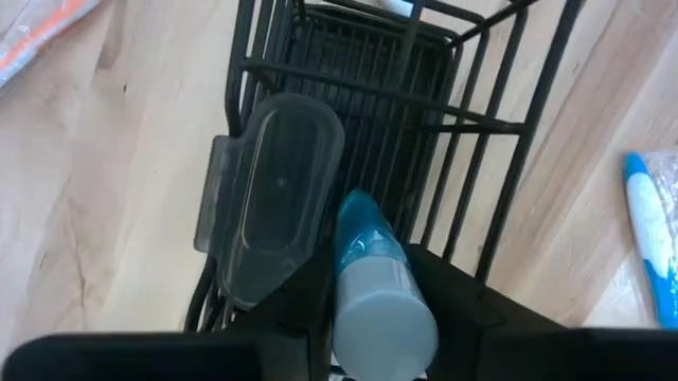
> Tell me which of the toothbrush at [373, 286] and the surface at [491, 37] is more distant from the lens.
The surface at [491, 37]
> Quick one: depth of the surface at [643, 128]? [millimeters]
181 millimeters
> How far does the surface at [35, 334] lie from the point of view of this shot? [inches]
7.8 inches
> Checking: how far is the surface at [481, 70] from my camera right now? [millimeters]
174 millimeters
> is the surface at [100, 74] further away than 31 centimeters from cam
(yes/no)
No
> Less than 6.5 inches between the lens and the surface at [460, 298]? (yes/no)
Yes
